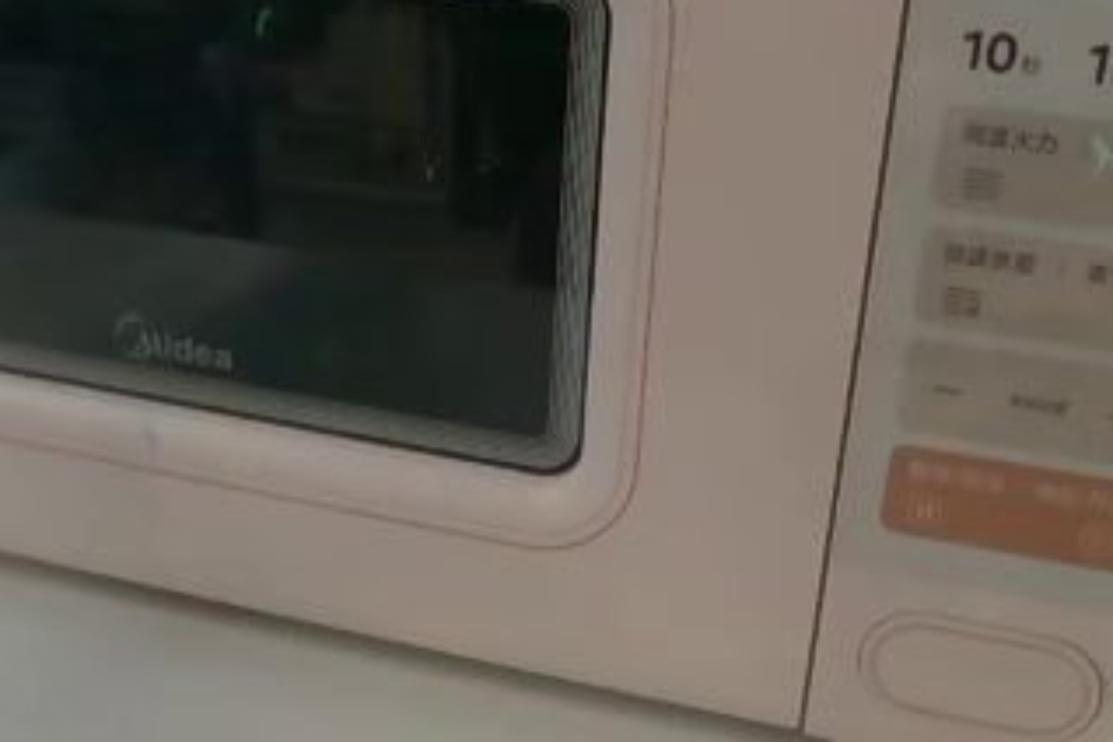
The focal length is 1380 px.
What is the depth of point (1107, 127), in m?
0.280
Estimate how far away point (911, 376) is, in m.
0.310
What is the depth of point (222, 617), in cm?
40.2
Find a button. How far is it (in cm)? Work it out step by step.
Pixel: (1076, 173)
Edges: (1077, 227), (1090, 122)
Size in the image = √((1090 − 1077)² + (227 − 122)²) = 106 px
Actual size ≈ 2.2 cm
Depth = focal length × actual size / size in the image = 1380 × 2.2 / 106 = 28.6 cm
